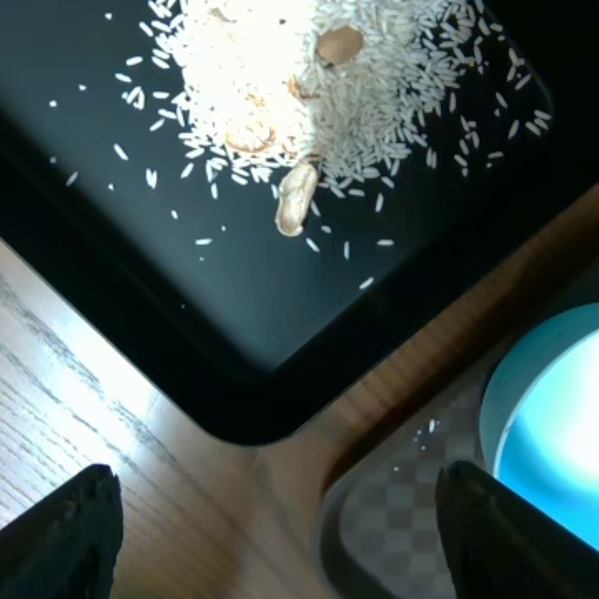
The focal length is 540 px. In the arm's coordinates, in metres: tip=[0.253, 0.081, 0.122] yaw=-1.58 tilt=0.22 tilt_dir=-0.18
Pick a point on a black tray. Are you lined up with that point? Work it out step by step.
Black tray: pixel (250, 330)
Where the gripper would land: (262, 305)
Offset right in the picture ~ -0.005 m
Offset up in the picture ~ -0.011 m
Picture right, in the arm's axes = (cos(yaw), sin(yaw)) = (cos(-1.58), sin(-1.58)) = (-0.009, -1.000)
Picture up, in the arm's axes = (-sin(yaw), cos(yaw)) = (1.000, -0.009)
Move = offset right * picture right + offset up * picture up = -0.005 * (-0.009, -1.000) + (-0.011) * (1.000, -0.009) = (-0.011, 0.005) m
Target = tip + move = (0.253, 0.081) + (-0.011, 0.005) = (0.242, 0.086) m
Length of the move = sqrt((-0.011)**2 + 0.005**2) = 0.012 m
Lined up (within 0.02 m)? 0.012 < 0.02, so yes
